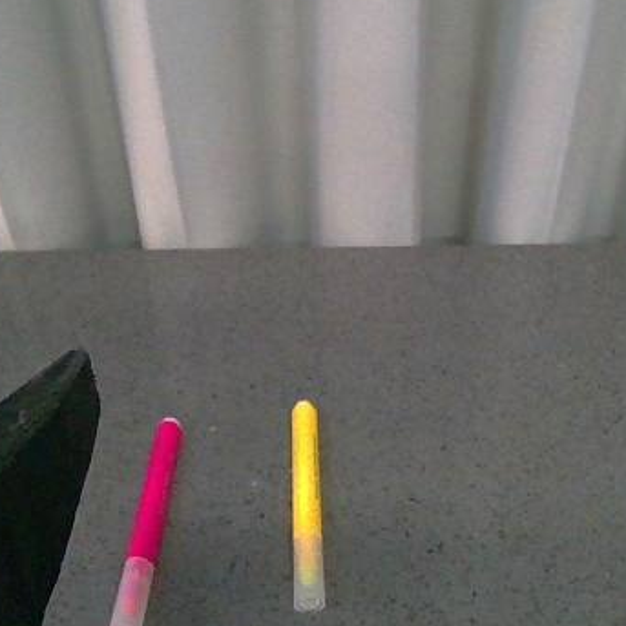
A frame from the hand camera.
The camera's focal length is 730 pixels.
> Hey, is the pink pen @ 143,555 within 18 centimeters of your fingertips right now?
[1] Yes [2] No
[2] No
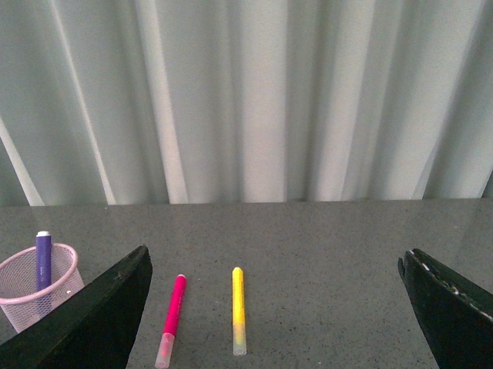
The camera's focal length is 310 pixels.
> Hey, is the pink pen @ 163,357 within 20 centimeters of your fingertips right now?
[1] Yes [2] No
[2] No
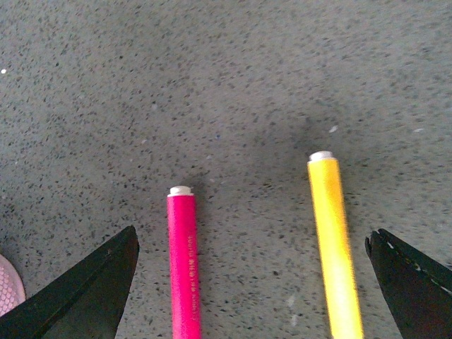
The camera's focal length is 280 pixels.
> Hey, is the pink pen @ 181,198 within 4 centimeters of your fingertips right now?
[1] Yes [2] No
[2] No
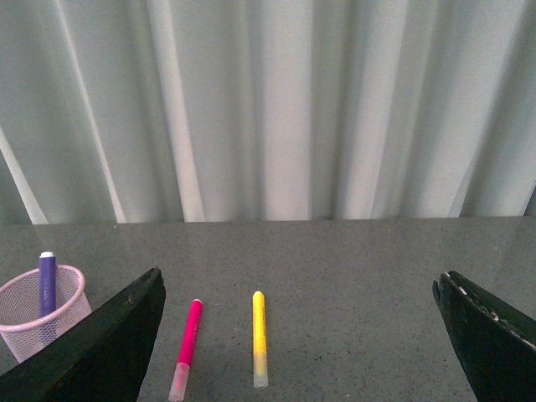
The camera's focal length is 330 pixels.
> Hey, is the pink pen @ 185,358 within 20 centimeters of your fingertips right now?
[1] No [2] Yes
[1] No
